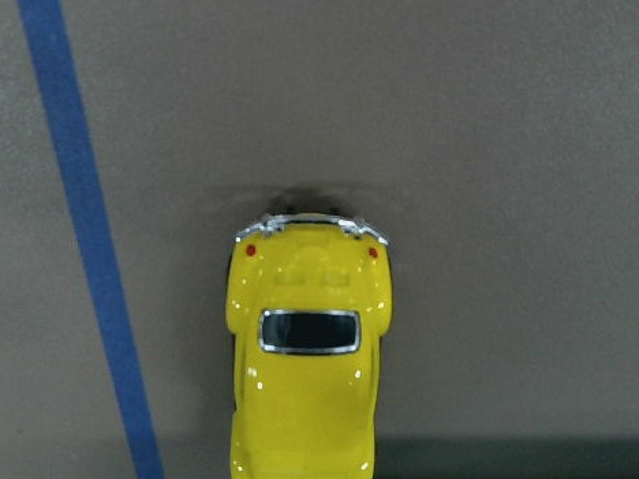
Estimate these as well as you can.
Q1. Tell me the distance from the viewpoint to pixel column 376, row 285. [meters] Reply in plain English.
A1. Pixel column 376, row 285 sits 0.166 m from the camera.

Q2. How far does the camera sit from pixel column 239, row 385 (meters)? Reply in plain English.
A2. The camera sees pixel column 239, row 385 at a depth of 0.168 m.

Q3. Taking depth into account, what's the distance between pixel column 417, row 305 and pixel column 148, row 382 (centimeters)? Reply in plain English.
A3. distance from pixel column 417, row 305 to pixel column 148, row 382 is roughly 9.4 cm

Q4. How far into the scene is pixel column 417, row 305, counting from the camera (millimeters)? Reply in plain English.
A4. Seen from the camera, pixel column 417, row 305 lies at a depth of 199 mm.

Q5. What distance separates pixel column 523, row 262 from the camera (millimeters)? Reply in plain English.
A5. Pixel column 523, row 262 lies at roughly 191 mm from the camera.

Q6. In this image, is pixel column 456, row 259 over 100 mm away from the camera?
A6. yep

